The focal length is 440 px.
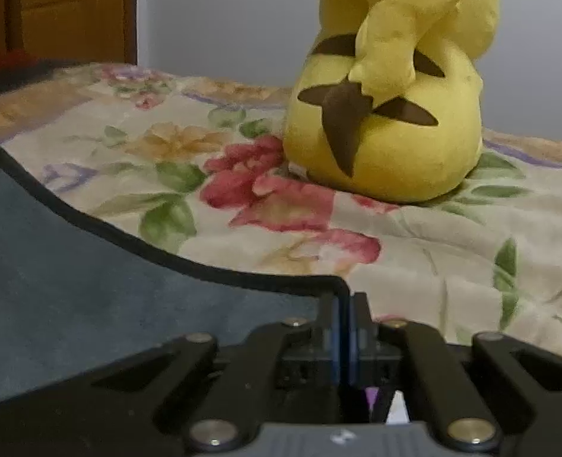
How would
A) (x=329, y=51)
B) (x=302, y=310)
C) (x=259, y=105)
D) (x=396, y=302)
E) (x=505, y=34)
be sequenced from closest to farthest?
(x=302, y=310), (x=396, y=302), (x=329, y=51), (x=259, y=105), (x=505, y=34)

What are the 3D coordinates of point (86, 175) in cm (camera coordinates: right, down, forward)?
(-24.3, -6.1, 50.6)

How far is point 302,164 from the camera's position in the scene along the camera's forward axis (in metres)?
0.49

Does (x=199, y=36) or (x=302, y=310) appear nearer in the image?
(x=302, y=310)

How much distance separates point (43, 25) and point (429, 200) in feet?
4.83

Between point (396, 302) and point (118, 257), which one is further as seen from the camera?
point (396, 302)

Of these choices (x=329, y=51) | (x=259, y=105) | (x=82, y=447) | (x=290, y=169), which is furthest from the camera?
(x=259, y=105)

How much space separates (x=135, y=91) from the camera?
2.478 ft

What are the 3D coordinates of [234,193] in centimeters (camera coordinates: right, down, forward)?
(-5.0, -3.7, 47.0)

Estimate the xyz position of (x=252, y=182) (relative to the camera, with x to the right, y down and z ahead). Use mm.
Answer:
(-32, -50, 480)

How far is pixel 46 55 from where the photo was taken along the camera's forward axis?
1.34 m

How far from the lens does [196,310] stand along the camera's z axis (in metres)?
0.18

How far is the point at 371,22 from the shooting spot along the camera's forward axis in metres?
0.37

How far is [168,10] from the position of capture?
1617 millimetres

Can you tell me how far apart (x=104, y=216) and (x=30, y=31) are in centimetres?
125.6

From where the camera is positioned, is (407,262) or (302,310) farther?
(407,262)

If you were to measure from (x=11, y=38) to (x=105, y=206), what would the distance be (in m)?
0.60

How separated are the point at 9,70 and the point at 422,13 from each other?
2.548ft

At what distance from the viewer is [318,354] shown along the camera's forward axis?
3.68 inches

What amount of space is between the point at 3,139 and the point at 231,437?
0.65 metres

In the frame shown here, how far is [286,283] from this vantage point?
0.18 metres

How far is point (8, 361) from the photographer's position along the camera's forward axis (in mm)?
152

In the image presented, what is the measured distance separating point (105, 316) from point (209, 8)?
1.63m
